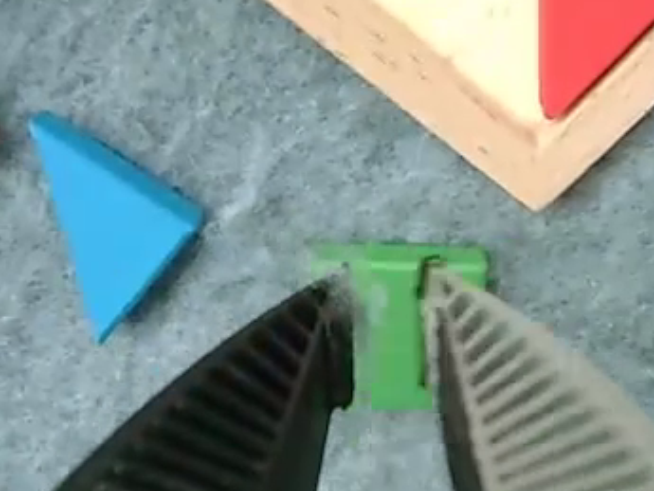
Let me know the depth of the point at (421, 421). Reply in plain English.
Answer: The point at (421, 421) has a depth from the camera of 7.5 in.
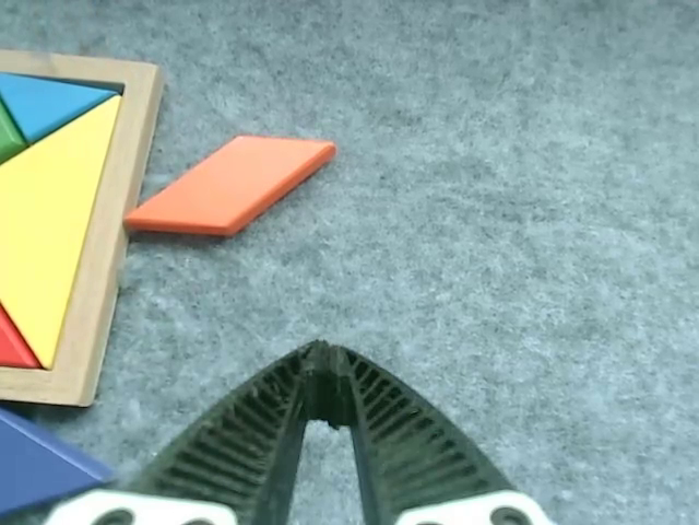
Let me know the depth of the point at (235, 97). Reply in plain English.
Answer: The point at (235, 97) has a depth from the camera of 7.4 in.
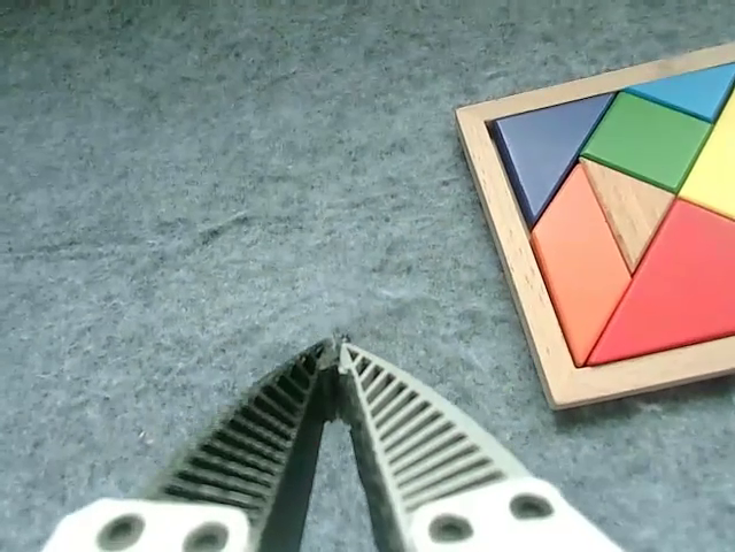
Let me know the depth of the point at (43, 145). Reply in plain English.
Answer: The point at (43, 145) has a depth from the camera of 9.7 in.
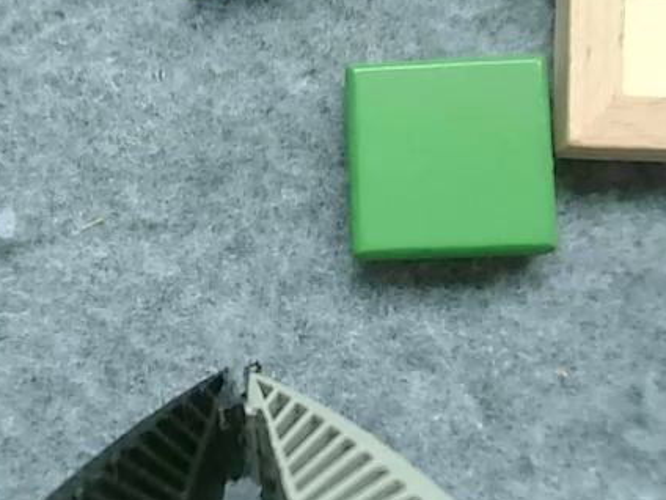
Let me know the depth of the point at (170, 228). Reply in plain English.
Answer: The point at (170, 228) has a depth from the camera of 5.3 in.
